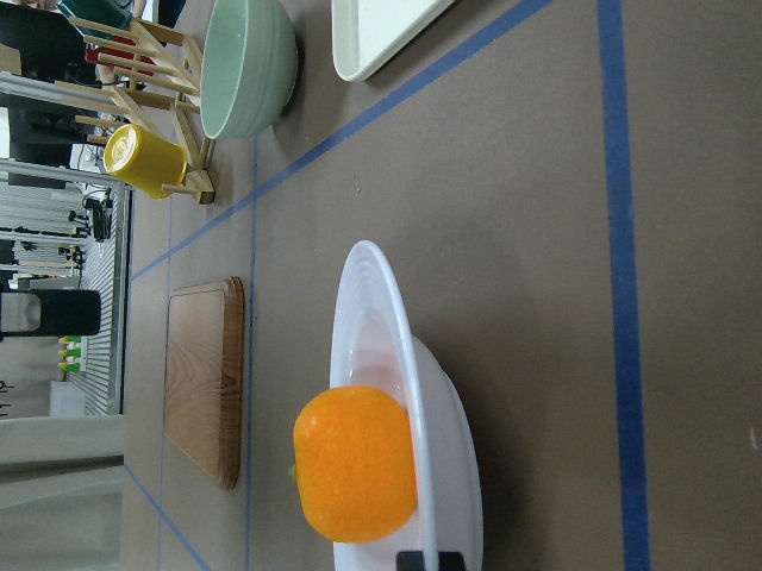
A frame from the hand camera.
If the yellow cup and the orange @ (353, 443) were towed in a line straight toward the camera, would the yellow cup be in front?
No.
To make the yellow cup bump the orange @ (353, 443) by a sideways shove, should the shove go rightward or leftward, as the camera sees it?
Rightward.
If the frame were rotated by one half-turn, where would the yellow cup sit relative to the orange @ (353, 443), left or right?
Right.
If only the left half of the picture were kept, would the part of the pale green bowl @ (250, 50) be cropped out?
No.
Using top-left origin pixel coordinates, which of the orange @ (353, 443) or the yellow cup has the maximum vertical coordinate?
The orange.
